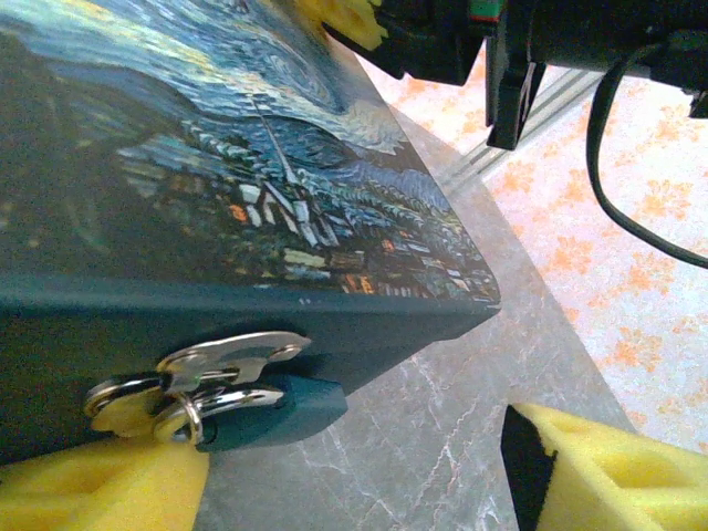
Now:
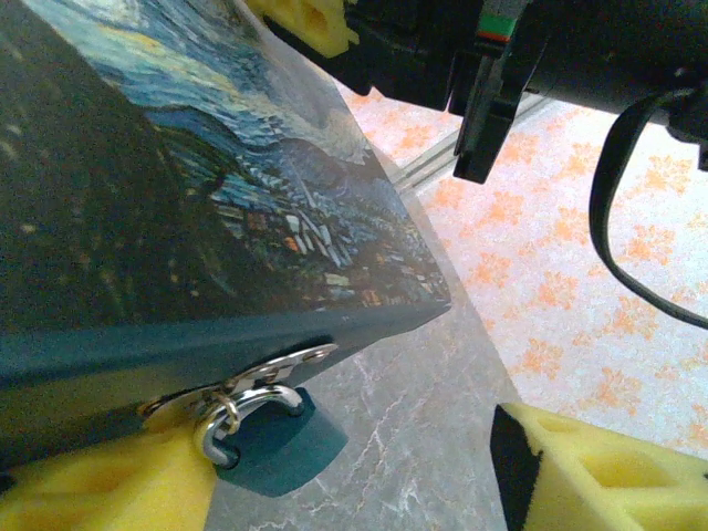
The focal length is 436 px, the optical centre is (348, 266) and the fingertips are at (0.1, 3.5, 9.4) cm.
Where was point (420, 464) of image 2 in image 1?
[498, 478]
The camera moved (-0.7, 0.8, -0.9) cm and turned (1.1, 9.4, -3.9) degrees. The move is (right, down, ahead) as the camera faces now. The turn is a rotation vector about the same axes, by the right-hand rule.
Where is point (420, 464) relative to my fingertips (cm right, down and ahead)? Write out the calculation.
Same point in image 1: (498, 478)
Lens distortion: small
Without the rotation = (498, 478) rotated by (-1.1, -9.4, 3.9) degrees = (408, 487)
Parallax in y = 487 - 464 = 23 px
Pixels from centre = 487 - 266 = 221 px
Depth = (focal length * move down - pixels from centre * move ahead) / parallax = (436 * 0.8 - 221 * (-0.9)) / 23 = (348.8 - (-198.9)) / 23 = 547.7 / 23 = 23.8 cm
Right of the camera = (x - centre x) * depth / focal length = (420 - 348) * 23.8 / 436 = 3.9 cm
Down from the camera = (y - centre y) * depth / focal length = (464 - 266) * 23.8 / 436 = 10.8 cm
From the fingertips = (right, down, depth) - fingertips = (3.9, 10.8, 23.8) - (0.1, 3.5, 9.4) = (3.8, 7.3, 14.4) cm
Between the fingers? no
